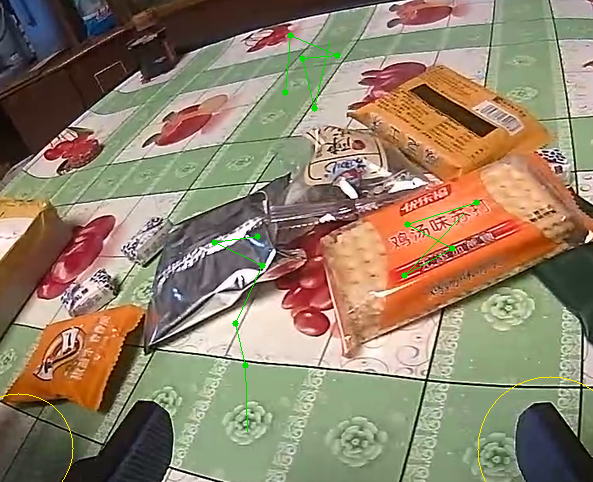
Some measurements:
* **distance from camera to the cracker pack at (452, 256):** 7.6 inches
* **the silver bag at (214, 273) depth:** 9.7 inches
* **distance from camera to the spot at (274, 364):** 8.6 inches
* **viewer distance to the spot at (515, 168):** 8.6 inches
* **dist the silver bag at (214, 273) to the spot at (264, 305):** 1.2 inches
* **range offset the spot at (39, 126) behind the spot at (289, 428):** 56.7 inches
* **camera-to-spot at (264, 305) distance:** 9.7 inches
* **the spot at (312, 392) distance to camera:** 7.9 inches
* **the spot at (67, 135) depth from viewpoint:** 23.2 inches
